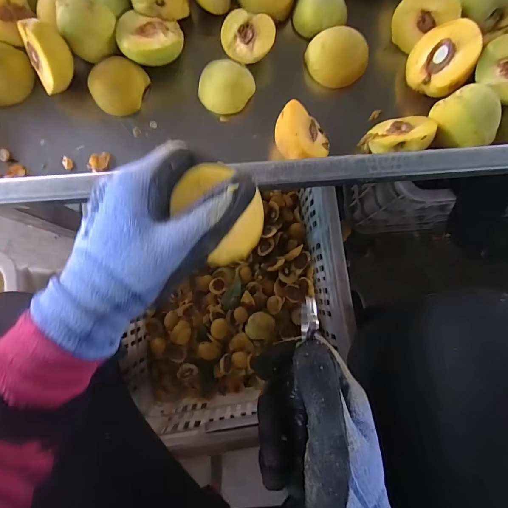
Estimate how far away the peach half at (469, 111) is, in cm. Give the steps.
Endpoints: (428, 115), (501, 115)
Actual span ≈ 6.6 cm
Apparent span = 501 − 428 = 73 px
Focal length ≈ 340 px
Distance from the camera = focal length × actual span / apparent span = 340 × 6.6 / 73 = 30.7 cm
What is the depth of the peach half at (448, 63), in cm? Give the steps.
Endpoints: (443, 23), (443, 97)
Actual span ≈ 7.3 cm
Apparent span = 97 − 23 = 74 px
Distance from the camera = focal length × actual span / apparent span = 340 × 7.3 / 74 = 33.5 cm
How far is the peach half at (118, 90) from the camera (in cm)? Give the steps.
Endpoints: (87, 83), (150, 83)
Actual span ≈ 6.3 cm
Apparent span = 150 − 87 = 63 px
Distance from the camera = focal length × actual span / apparent span = 340 × 6.3 / 63 = 34.0 cm
